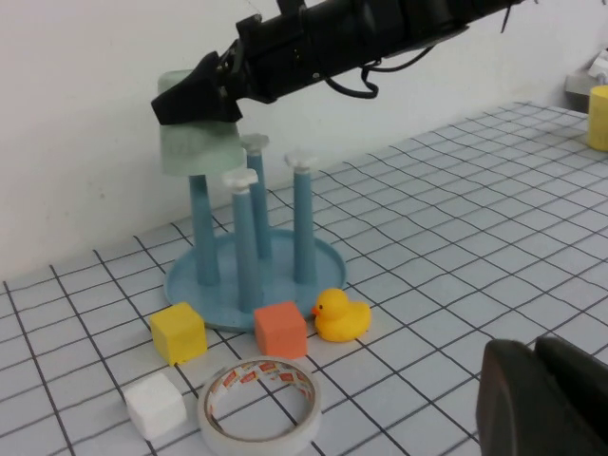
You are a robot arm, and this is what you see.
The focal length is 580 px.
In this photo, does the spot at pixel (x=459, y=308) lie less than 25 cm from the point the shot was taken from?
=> no
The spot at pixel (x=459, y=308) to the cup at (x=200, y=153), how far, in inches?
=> 10.2 in
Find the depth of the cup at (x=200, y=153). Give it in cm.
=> 45.6 cm
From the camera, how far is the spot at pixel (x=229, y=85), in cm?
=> 41.3 cm
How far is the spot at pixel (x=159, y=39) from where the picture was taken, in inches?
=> 22.5 in
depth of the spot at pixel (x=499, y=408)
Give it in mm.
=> 102 mm
